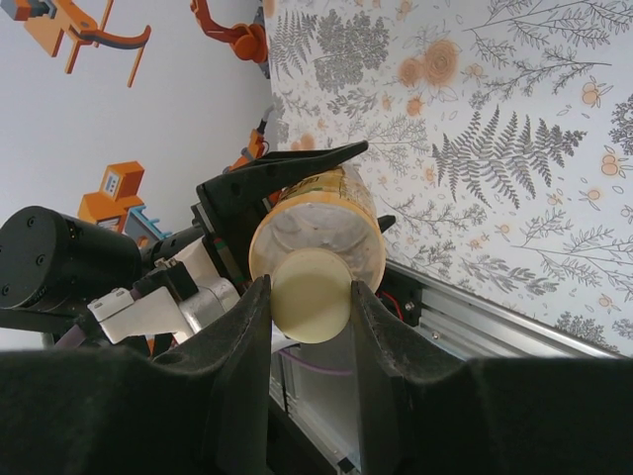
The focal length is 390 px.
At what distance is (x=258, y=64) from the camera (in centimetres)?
74.7

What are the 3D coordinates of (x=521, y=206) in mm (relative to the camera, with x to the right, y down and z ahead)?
(200, -29, 380)

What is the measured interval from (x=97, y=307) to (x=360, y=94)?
0.452 meters

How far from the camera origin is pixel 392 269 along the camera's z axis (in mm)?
563

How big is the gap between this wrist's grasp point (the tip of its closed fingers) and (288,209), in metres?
0.037

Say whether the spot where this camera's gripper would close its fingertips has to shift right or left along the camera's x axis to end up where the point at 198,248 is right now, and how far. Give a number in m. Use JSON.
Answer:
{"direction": "left", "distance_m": 0.063}

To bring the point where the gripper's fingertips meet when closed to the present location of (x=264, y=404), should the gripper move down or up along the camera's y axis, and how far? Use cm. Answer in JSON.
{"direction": "down", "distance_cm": 3.4}

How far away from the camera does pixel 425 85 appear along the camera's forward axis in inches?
17.10

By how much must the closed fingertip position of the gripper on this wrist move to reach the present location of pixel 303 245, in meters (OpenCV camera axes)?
(-0.005, -0.015, 0.020)

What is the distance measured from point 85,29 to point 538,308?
712 millimetres

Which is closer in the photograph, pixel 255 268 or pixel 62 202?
pixel 255 268

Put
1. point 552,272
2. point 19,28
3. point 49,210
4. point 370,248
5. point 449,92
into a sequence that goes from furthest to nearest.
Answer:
point 19,28 → point 449,92 → point 552,272 → point 49,210 → point 370,248

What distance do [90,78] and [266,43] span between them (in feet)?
1.050

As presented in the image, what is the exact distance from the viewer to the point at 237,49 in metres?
0.716

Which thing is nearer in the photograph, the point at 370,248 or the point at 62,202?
the point at 370,248

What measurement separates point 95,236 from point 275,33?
542 mm

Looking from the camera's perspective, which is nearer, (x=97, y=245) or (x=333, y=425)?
(x=97, y=245)

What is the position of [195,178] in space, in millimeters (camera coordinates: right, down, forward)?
(-230, -107, 727)

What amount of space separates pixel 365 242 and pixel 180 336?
9.2 cm

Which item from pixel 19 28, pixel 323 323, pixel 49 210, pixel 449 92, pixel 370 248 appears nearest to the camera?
pixel 323 323

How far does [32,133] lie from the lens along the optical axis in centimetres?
56.7

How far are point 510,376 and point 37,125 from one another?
70.9 centimetres

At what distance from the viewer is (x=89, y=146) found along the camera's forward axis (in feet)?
2.013

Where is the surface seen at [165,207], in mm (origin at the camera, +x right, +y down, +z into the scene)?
(-278, -52, 707)

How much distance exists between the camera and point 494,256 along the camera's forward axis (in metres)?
0.421

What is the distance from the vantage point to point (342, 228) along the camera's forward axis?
16.6 centimetres

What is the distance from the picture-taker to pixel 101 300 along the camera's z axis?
15.5 cm
